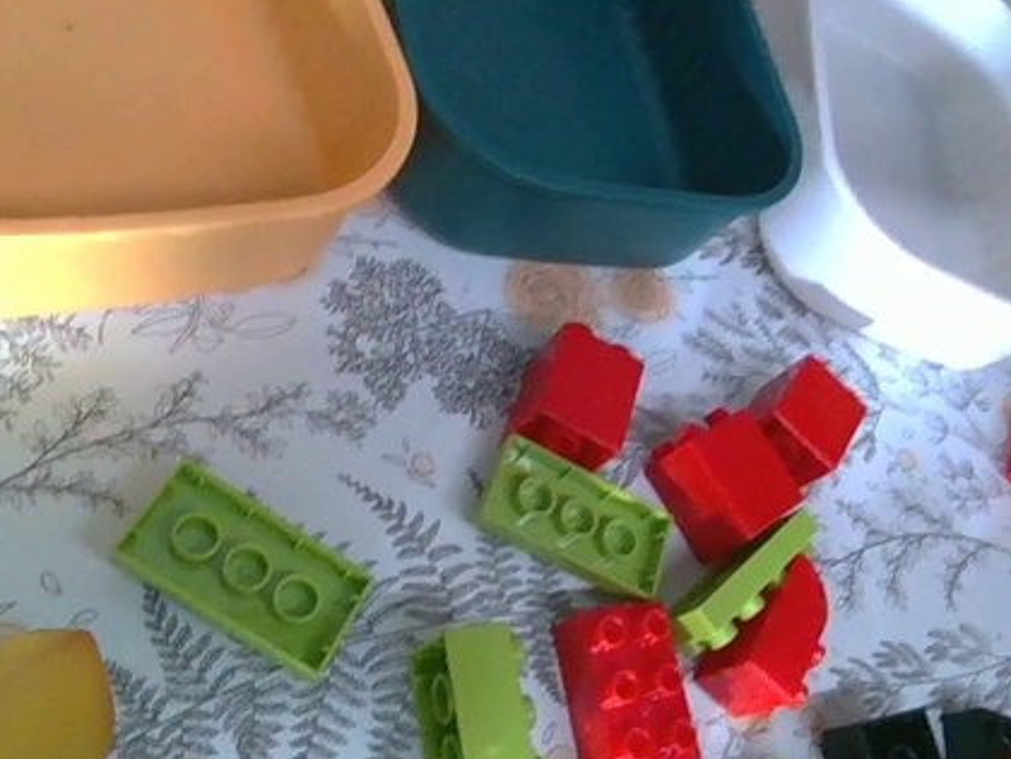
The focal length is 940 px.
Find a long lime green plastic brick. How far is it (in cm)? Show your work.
Pixel: (285, 593)
Edges: (148, 509), (344, 631)
Span in the image = √((344 − 148)² + (631 − 509)²) = 231 px
Actual span ≈ 6.3 cm
Depth = focal length × actual span ÷ span in the image = 940 × 6.3 ÷ 231 = 25.6 cm
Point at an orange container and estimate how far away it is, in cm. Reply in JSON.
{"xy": [87, 68], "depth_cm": 31.7}
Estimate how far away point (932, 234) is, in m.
0.492
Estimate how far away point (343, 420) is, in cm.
30.0
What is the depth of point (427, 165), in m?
0.315
